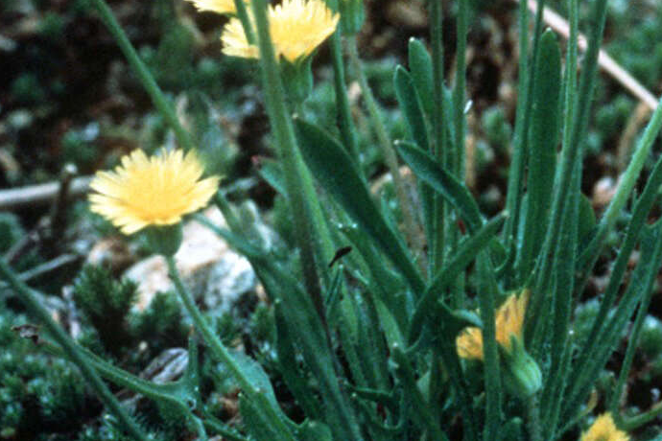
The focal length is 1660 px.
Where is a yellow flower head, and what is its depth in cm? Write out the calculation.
Pixel: (152, 190)
Edge pixels: (89, 202), (217, 178)
Apparent size = sqrt((217 - 89)**2 + (202 - 178)**2) = 130 px
Real size ~ 1.3 cm
Distance = focal length * real size / apparent size = 1660 * 1.3 / 130 = 16.6 cm
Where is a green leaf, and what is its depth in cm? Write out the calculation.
Pixel: (541, 145)
Edge pixels: (531, 260), (550, 30)
Apparent size = sqrt((550 - 531)**2 + (260 - 30)**2) = 231 px
Real size ~ 2.6 cm
Distance = focal length * real size / apparent size = 1660 * 2.6 / 231 = 18.7 cm
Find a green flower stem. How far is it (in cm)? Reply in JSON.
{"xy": [307, 231], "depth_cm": 16.7}
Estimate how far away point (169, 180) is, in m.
0.171
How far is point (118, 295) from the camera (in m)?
0.243
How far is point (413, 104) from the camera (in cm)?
19.7
